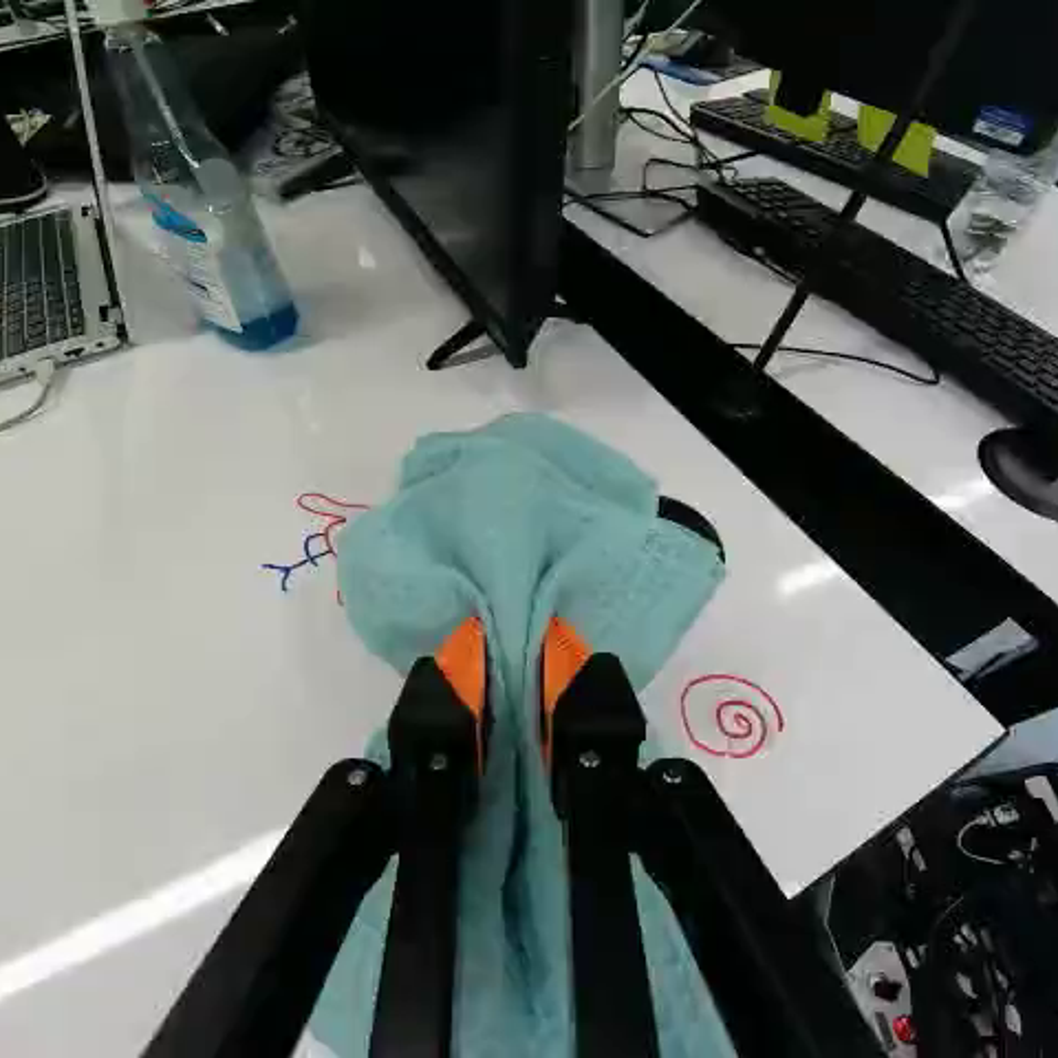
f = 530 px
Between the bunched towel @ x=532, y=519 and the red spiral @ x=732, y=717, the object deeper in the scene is the red spiral.
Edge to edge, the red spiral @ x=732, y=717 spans 5.6 cm.
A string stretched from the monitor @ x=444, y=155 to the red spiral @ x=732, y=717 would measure 40.3 cm.
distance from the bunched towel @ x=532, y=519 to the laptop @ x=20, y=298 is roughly 60.1 cm
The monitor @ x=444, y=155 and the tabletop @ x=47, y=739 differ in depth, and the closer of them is the tabletop.
